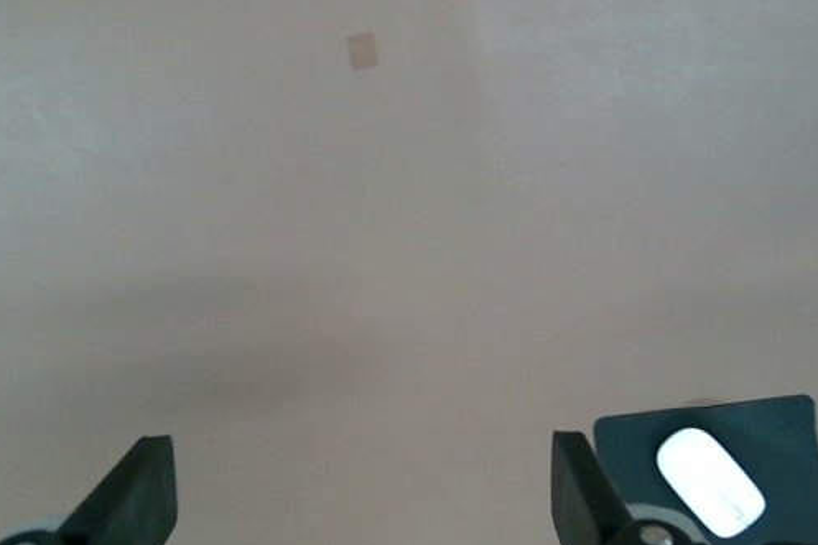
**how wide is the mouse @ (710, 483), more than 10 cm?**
No

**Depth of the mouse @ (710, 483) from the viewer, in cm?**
56.9 cm

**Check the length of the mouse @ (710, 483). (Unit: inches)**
4.2 in

